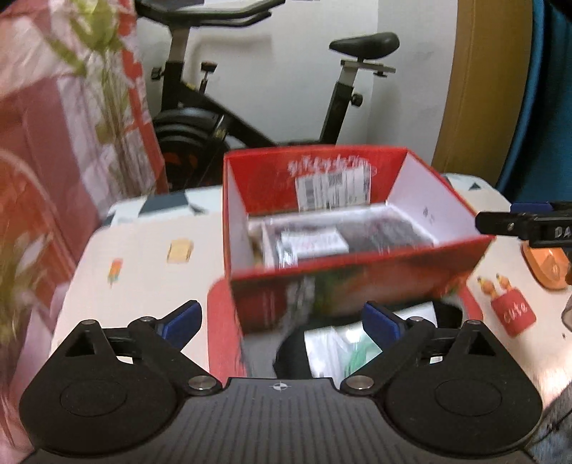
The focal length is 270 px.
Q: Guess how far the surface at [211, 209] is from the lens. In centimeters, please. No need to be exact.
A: roughly 49cm
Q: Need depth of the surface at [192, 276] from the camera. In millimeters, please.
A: roughly 365mm
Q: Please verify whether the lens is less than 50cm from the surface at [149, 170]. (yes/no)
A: no
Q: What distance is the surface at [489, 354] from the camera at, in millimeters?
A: roughly 62mm
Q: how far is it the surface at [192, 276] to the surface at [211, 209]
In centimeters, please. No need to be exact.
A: roughly 16cm
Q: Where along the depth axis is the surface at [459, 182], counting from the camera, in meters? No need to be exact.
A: roughly 0.58m
